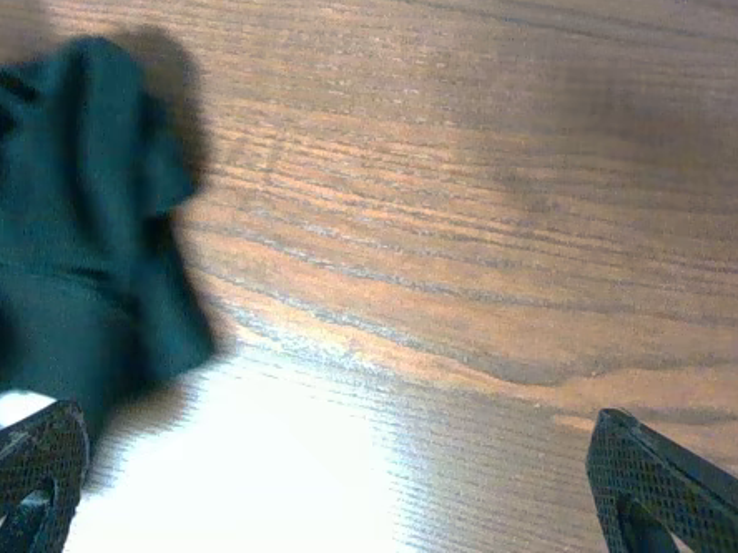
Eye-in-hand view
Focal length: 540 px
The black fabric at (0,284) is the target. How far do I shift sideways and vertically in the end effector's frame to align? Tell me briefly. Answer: Move the gripper 19.4 centimetres left and 7.3 centimetres down.
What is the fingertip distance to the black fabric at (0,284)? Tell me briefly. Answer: 28.7 centimetres in a straight line.
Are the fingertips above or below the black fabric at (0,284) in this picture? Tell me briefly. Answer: In the picture, the fingertips are below the black fabric at (0,284).
